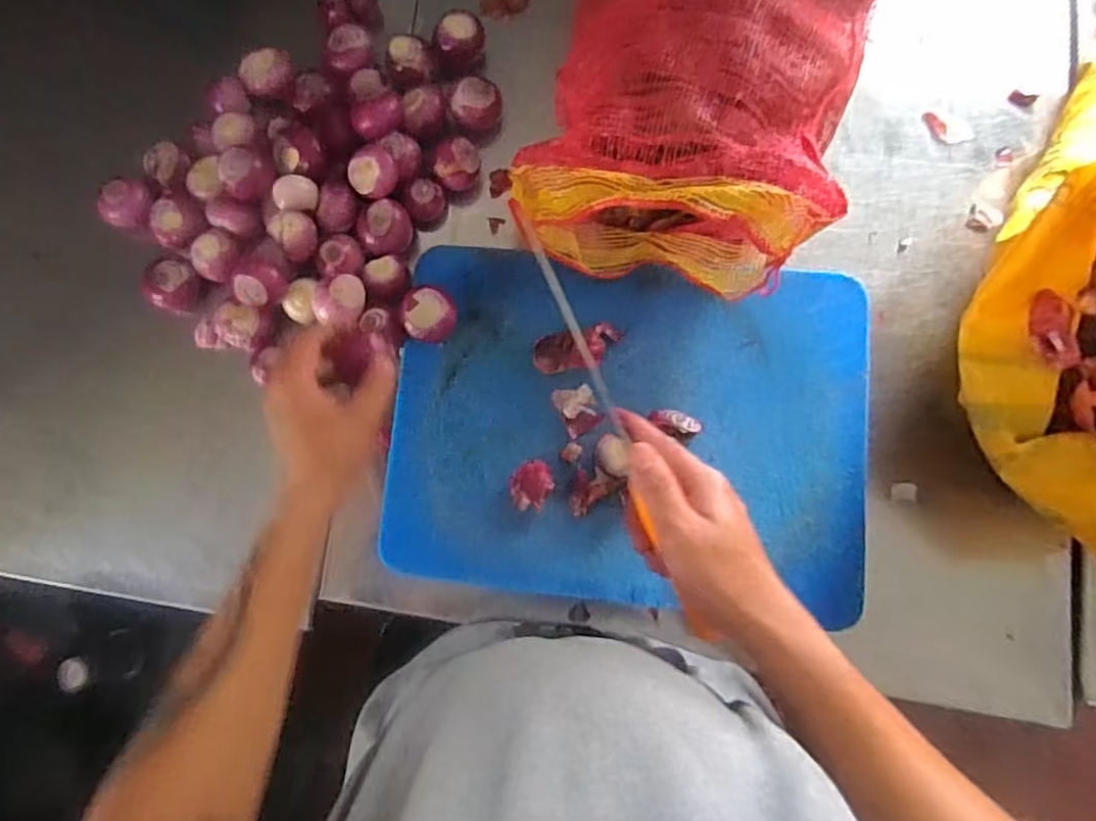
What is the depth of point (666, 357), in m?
0.553
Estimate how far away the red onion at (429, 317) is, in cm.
56.7
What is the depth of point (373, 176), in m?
0.587
